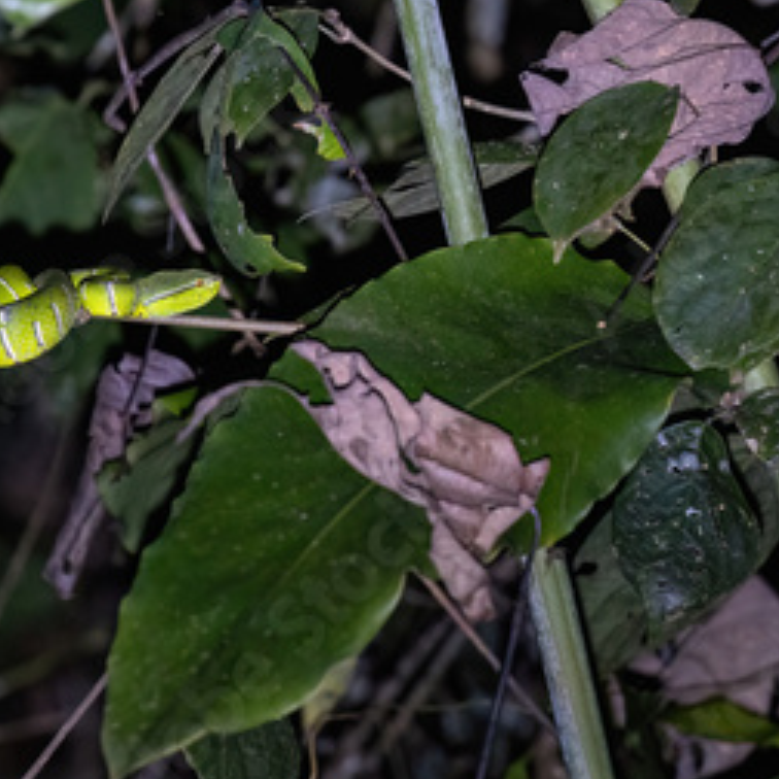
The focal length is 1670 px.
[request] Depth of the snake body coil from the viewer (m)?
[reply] 0.81 meters
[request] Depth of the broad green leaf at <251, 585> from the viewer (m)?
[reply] 0.63 meters
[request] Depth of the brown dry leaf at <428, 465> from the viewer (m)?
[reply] 0.65 meters
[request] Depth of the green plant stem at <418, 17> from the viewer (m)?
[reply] 0.67 meters
